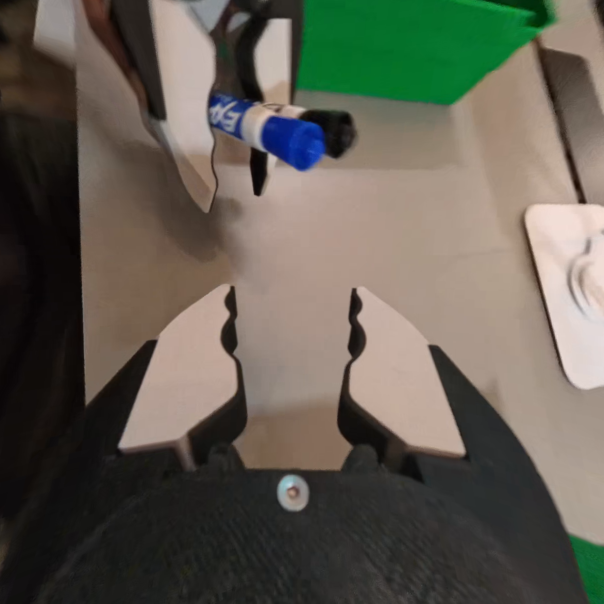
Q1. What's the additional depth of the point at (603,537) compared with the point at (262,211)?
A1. Around 3.9 centimeters

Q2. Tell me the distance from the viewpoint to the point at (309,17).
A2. Around 21.5 centimeters

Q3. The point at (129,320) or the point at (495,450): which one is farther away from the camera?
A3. The point at (129,320)

